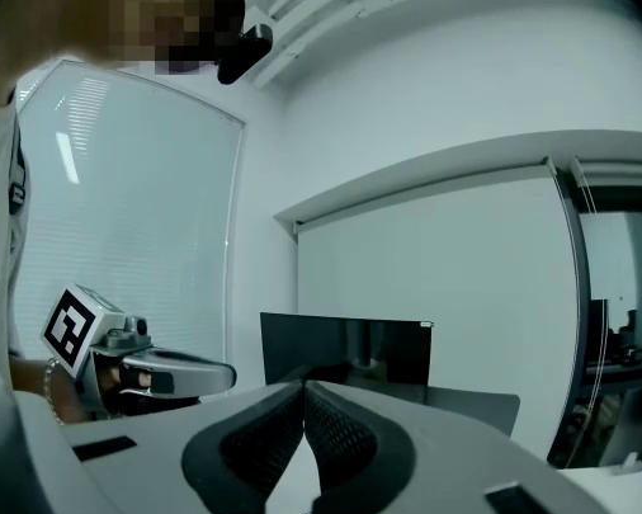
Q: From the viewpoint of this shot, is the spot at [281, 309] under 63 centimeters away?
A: No.
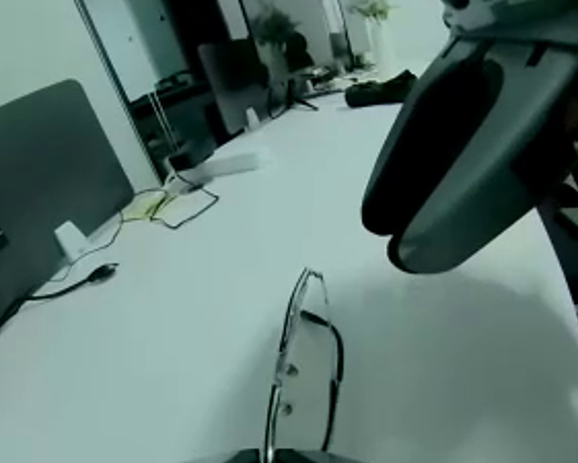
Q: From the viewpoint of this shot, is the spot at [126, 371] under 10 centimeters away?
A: No.
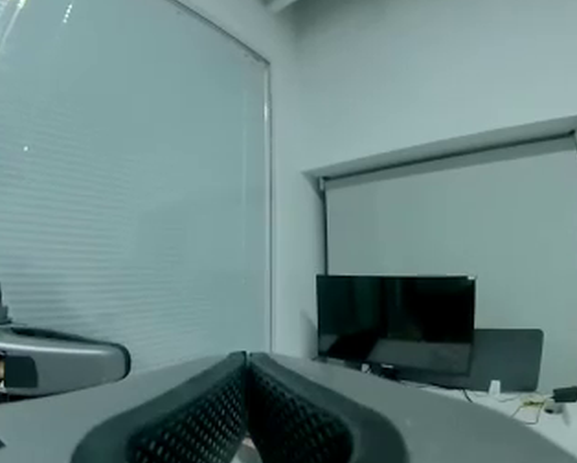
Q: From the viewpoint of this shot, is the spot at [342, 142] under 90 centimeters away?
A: No.
